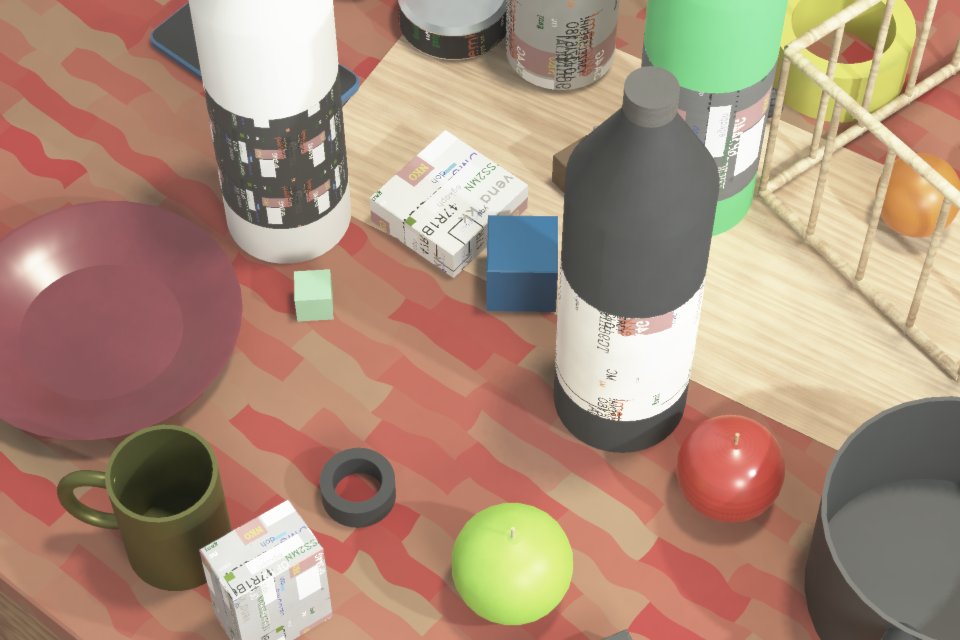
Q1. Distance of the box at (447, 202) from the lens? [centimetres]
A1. 140

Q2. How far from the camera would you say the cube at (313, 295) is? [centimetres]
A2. 136

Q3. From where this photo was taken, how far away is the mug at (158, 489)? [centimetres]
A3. 128

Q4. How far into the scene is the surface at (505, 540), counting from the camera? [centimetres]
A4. 120

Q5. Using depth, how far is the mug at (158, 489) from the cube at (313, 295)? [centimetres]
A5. 17

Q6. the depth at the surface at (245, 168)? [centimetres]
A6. 132

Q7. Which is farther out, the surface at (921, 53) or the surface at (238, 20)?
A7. surface at (921, 53)

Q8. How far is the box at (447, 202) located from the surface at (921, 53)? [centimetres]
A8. 36

